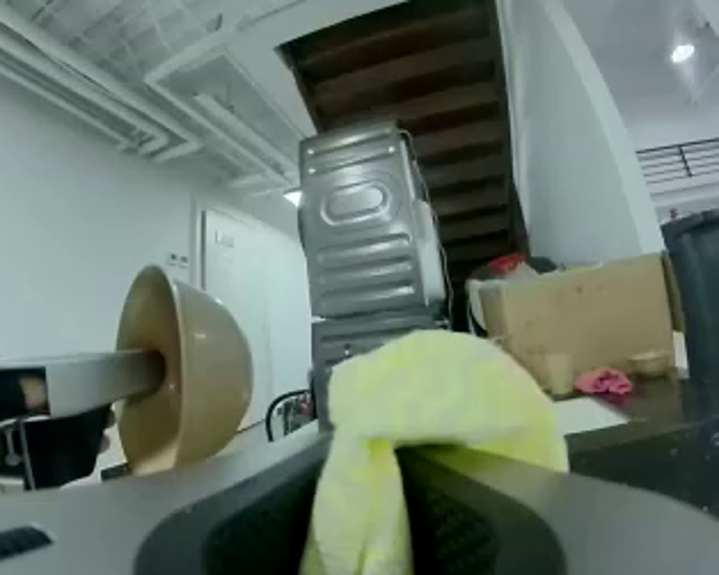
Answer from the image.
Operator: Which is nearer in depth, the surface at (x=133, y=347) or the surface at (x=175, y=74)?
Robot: The surface at (x=133, y=347)
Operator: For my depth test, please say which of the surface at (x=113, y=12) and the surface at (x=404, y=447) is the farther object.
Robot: The surface at (x=113, y=12)
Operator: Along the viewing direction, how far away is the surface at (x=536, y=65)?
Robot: 1.47 m
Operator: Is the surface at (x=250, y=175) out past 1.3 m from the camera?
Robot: Yep
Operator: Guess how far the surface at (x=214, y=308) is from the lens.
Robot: 0.18 m
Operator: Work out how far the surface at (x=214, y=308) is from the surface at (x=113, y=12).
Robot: 2.23 m
